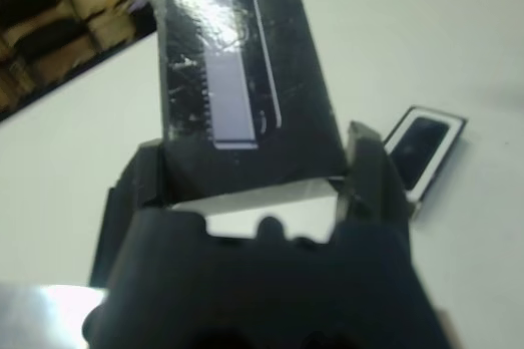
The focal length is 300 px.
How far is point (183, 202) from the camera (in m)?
0.093
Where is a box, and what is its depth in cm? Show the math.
Pixel: (249, 122)
Edges: (161, 82), (315, 54)
Span in pixels = √((315 - 161)² + (82 - 54)²) = 157 px
Physical span ≈ 5.6 cm
Distance from the camera = focal length · physical span / span in pixels = 300 · 5.6 / 157 = 10.7 cm
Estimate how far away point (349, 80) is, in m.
0.367
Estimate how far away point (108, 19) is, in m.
2.409
